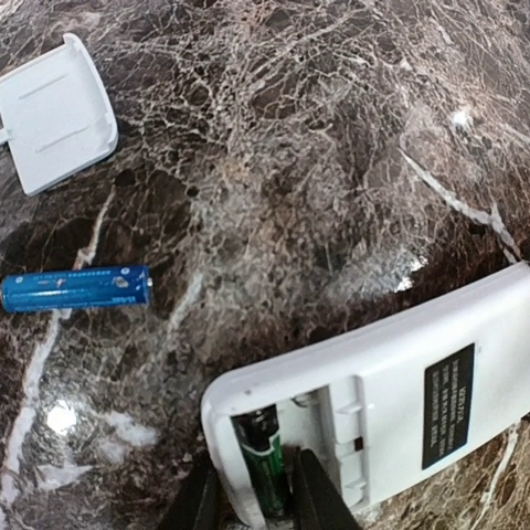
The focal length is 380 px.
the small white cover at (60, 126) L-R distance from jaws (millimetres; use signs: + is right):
-62
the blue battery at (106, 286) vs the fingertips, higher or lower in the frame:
higher
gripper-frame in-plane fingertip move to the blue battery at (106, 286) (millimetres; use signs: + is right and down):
[-39, -45]
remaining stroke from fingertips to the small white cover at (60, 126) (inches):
1.9
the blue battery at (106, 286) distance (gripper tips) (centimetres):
6.2
